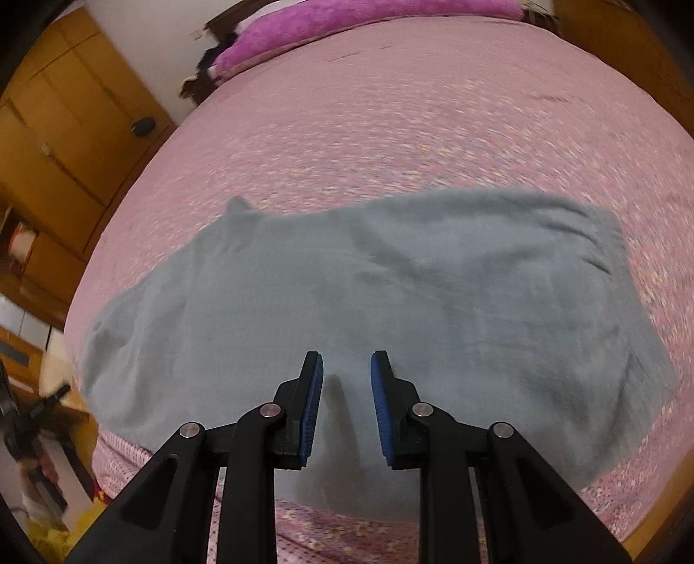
foreground pick, pixel 214,210 vs pixel 561,414: pixel 561,414
pixel 272,418 z distance from camera: 73 millimetres
sensor-to-pixel 473,226 distance: 139 millimetres
